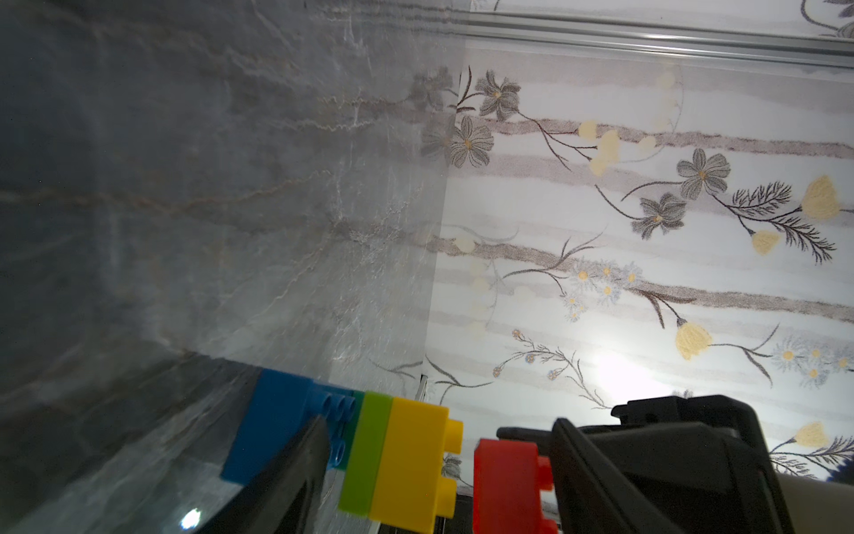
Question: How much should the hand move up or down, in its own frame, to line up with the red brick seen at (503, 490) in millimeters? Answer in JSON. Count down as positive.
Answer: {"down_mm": 18}

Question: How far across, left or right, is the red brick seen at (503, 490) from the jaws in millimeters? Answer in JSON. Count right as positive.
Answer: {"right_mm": 23}

